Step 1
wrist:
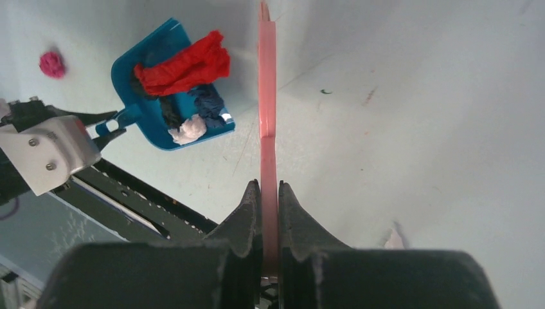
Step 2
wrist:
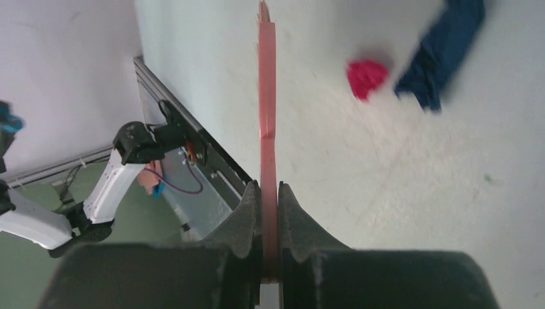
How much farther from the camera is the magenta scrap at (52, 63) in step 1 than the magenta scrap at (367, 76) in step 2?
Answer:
14.9 cm
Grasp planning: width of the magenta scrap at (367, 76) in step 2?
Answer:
3.7 cm
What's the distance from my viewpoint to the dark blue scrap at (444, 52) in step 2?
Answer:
19.3 cm
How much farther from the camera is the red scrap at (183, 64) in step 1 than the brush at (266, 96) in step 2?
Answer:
11.9 cm
